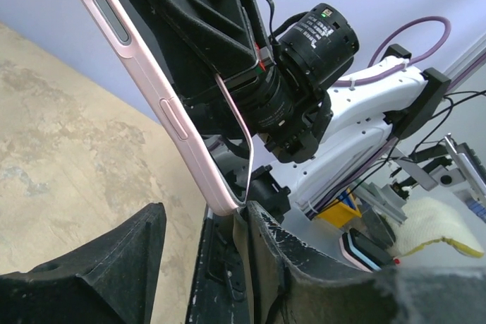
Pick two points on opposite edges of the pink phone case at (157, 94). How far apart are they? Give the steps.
Real size ≈ 1.1 cm
Opposite edges: (147, 101), (171, 87)
Size in pixels = √((171 - 147)² + (101 - 87)²) = 28 px
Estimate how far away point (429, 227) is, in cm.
161.7
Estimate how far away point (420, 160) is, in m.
0.742
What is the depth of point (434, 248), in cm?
234.6
